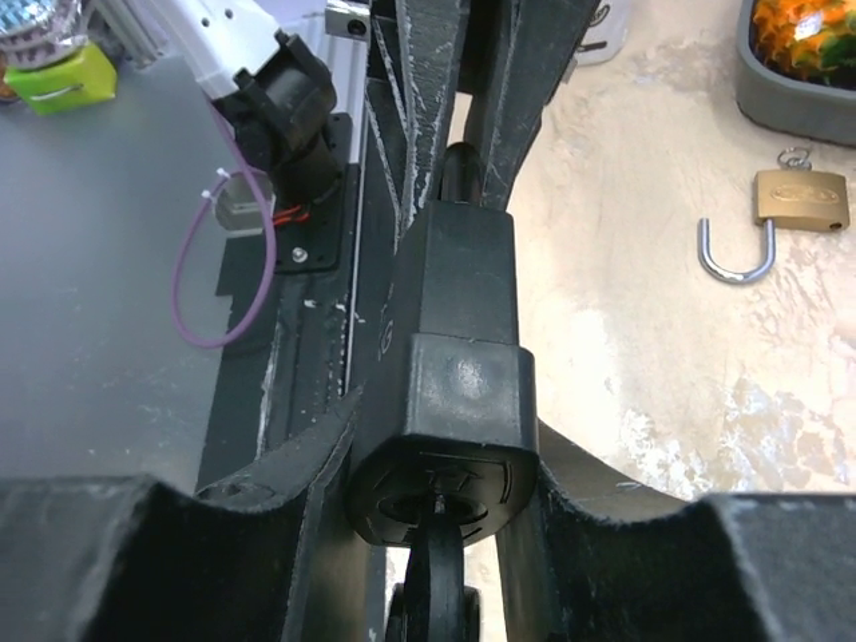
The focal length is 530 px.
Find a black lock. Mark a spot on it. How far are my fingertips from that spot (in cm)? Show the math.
Where the fingertips would meet: pixel (433, 392), depth ≈ 14.9 cm
Black lock: pixel (447, 431), depth ≈ 8.2 cm
Ahead = object depth − fingertip depth = 8.2 − 14.9 = -6.7 cm
Right of the fingertips ≈ 0.3 cm
Down from the fingertips ≈ -0.2 cm
Distance = √(ahead² + right² + down²) = √((-6.7)² + 0.3² + (-0.2)²) = 6.7 cm
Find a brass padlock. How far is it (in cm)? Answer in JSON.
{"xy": [797, 199], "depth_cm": 42.5}
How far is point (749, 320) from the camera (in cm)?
40.1
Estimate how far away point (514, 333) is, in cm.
9.5
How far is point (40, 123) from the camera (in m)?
0.647
